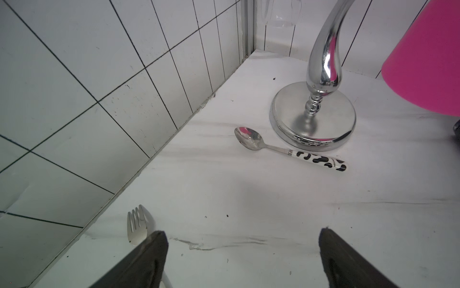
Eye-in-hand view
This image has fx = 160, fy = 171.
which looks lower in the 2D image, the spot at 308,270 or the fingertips The spot at 308,270.
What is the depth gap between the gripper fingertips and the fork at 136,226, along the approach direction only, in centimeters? 8.7 centimeters.
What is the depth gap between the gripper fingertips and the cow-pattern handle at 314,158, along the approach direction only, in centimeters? 15.3 centimeters.
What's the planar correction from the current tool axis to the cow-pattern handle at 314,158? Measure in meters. Right: 0.121 meters / down: 0.044 meters.
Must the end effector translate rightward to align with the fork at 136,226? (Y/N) N.
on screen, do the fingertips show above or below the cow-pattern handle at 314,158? Below.
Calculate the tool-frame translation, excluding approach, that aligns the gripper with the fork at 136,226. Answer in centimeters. Left: 13.8 centimeters / down: 10.6 centimeters.
